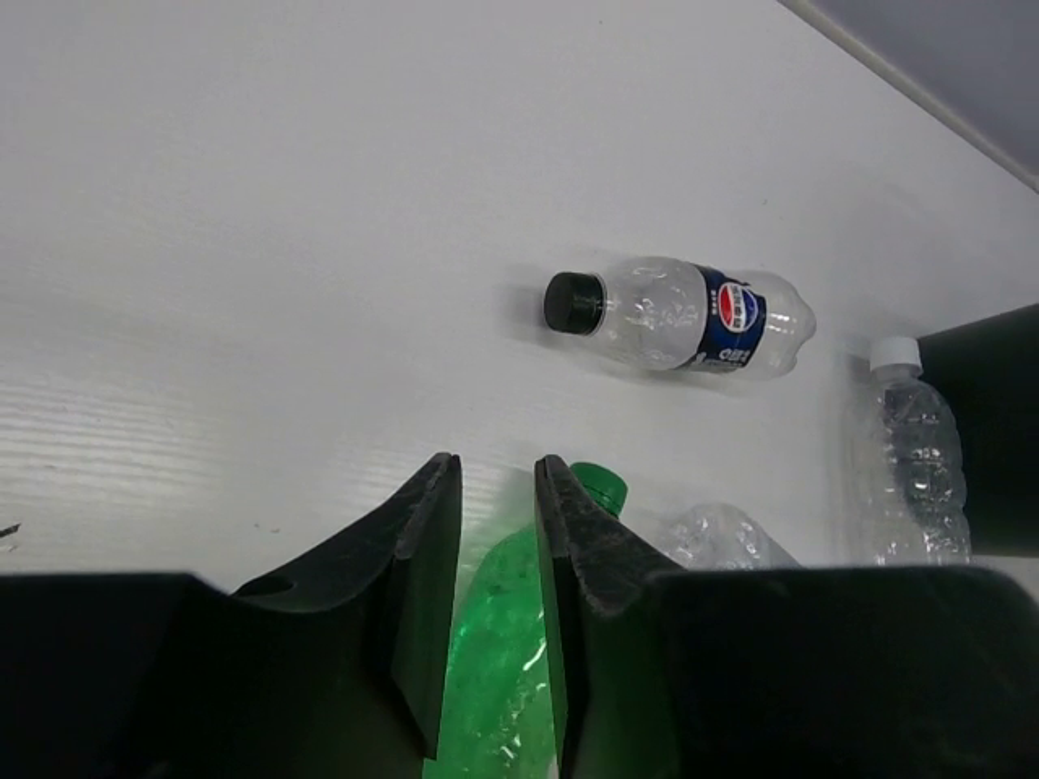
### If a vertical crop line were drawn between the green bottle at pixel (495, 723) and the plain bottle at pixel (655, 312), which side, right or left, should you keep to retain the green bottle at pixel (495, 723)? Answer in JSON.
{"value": "left"}

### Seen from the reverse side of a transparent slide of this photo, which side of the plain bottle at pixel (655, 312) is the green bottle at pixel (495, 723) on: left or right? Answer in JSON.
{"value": "right"}

